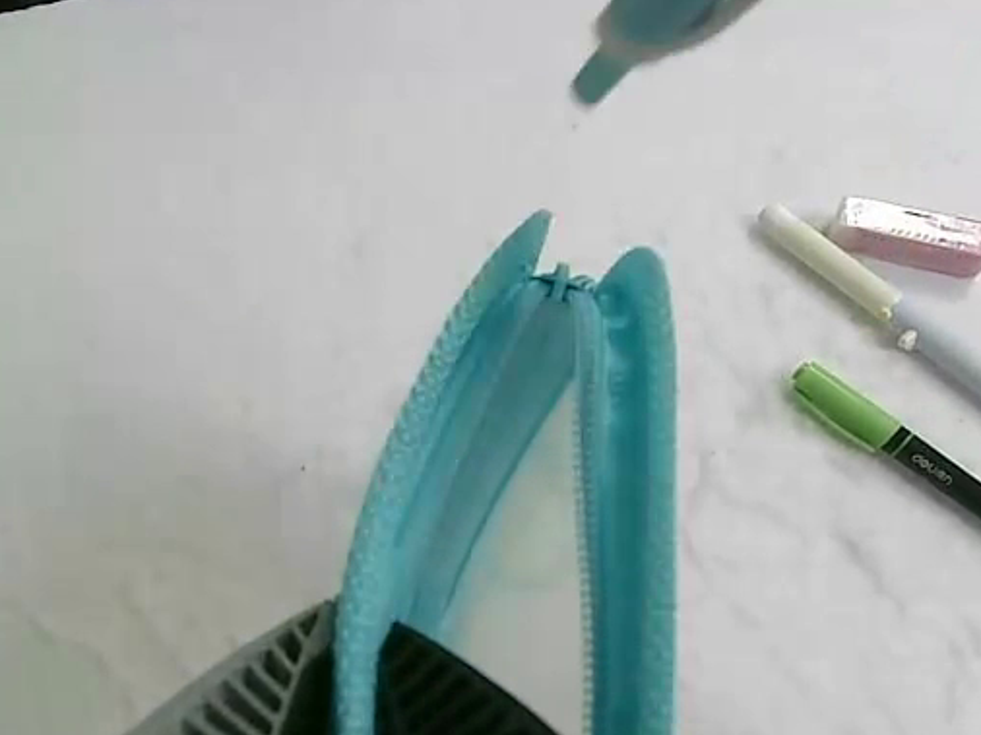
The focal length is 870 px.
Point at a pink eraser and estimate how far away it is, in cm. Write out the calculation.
Position in the image: (914, 235)
Opposite edges: (907, 266), (918, 207)
Apparent size = sqrt((918 - 907)^2 + (266 - 207)^2) = 60 px
Actual size ≈ 2.4 cm
Distance = focal length * actual size / apparent size = 870 * 2.4 / 60 = 34.8 cm
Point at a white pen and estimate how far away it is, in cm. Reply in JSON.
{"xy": [859, 289], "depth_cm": 35.2}
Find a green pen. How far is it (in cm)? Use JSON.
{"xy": [859, 421], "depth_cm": 32.6}
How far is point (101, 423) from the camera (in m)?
0.36
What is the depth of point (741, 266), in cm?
36.4
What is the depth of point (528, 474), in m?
0.34
